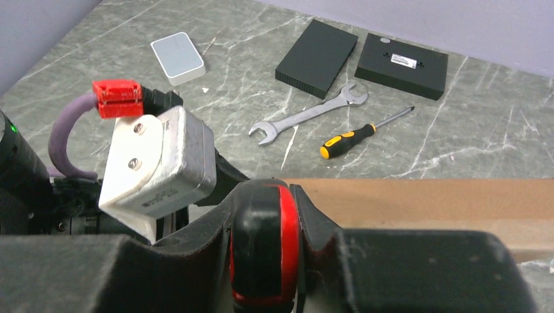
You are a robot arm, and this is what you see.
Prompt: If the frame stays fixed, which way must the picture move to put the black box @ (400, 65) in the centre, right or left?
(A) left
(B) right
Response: A

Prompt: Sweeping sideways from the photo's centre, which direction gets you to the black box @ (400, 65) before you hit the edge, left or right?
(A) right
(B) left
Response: A

